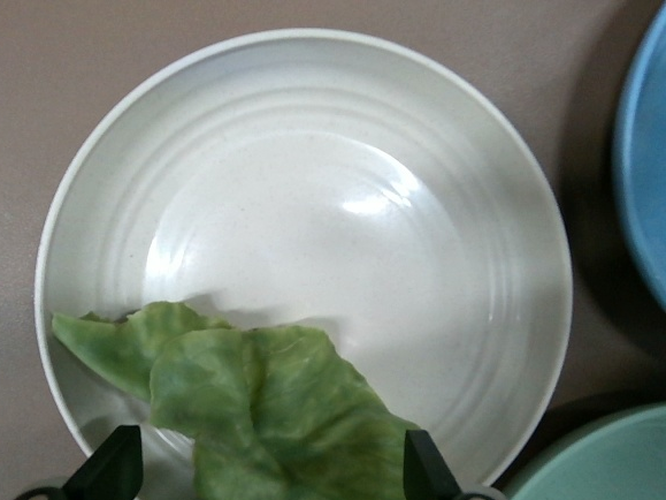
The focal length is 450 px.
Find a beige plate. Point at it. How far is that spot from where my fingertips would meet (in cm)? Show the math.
Where the fingertips would meet: pixel (273, 450), depth: about 16.4 cm
Beige plate: pixel (81, 207), depth: about 15.9 cm
Forward = object depth - fingertip depth = 15.9 - 16.4 = -0.5 cm
Right of the fingertips: about -6.9 cm
Down from the fingertips: about -8.9 cm
Total distance = sqrt(forward^2 + right^2 + down^2) = sqrt((-0.5)^2 + (-6.9)^2 + (-8.9)^2) = 11.3 cm
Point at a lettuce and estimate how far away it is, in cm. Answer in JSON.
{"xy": [276, 427], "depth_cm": 16.0}
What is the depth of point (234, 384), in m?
0.152
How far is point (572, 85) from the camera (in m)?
0.185
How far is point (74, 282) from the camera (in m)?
0.164
